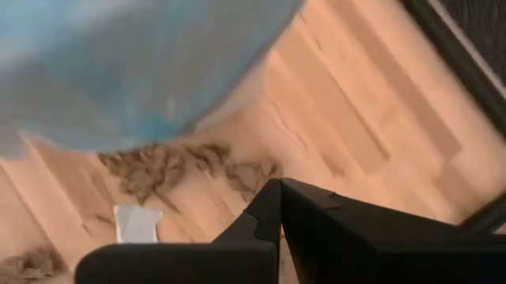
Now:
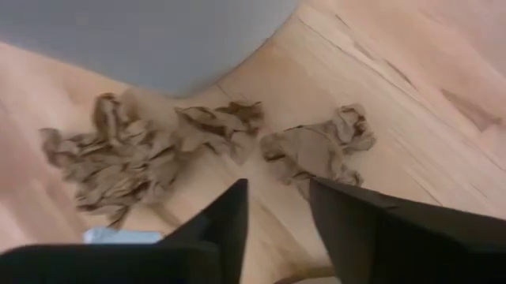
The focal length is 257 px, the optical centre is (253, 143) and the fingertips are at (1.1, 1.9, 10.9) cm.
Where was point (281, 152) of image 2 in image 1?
[235, 175]
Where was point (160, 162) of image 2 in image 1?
[171, 172]
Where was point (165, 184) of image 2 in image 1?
[172, 183]
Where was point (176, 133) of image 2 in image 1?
[182, 157]
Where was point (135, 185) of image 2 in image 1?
[155, 182]
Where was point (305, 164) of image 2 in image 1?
[247, 183]
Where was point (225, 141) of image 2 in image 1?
[207, 164]
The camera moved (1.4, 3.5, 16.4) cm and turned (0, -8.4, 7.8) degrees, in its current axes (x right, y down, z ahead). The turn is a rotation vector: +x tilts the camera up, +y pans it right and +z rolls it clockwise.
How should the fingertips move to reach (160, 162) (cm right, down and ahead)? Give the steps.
Match in image 1: (171, 172)
Lens distortion: small
With the camera's turn undone = (171, 172) rotated by (0, 8.4, -7.8) degrees = (215, 179)
Disparity in x = 215 - 160 = 55 px
Pixels from centre = 215 - 253 = -38 px
Depth = (focal length * move right - pixels from centre * move ahead) / disparity = (257 * 1.4 - (-38) * 16.4) / 55 = (359.8 - (-623.2)) / 55 = 983 / 55 = 17.9 cm
Right of the camera = (x - centre x) * depth / focal length = (160 - 253) * 17.9 / 257 = -6.5 cm
Down from the camera = (y - centre y) * depth / focal length = (162 - 143) * 17.9 / 257 = 1.3 cm
Offset = (right, down, depth) - fingertips = (-6.5, 1.3, 17.9) - (1.1, 1.9, 10.9) = (-7.6, -0.6, 7.0) cm
If I closed now, would that point be between the fingertips? no
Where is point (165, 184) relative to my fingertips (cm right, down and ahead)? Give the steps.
Match in image 1: (172, 183)
Lens distortion: small
With the camera's turn undone = (172, 183) rotated by (0, 8.4, -7.8) degrees = (218, 189)
Disparity in x = 218 - 165 = 53 px
Pixels from centre = 218 - 253 = -35 px
Depth = (focal length * move right - pixels from centre * move ahead) / disparity = (257 * 1.4 - (-35) * 16.4) / 53 = (359.8 - (-574)) / 53 = 933.8 / 53 = 17.6 cm
Right of the camera = (x - centre x) * depth / focal length = (165 - 253) * 17.6 / 257 = -6.0 cm
Down from the camera = (y - centre y) * depth / focal length = (184 - 143) * 17.6 / 257 = 2.8 cm
Offset = (right, down, depth) - fingertips = (-6.0, 2.8, 17.6) - (1.1, 1.9, 10.9) = (-7.1, 0.9, 6.7) cm
If I closed now, would that point be between the fingertips? no
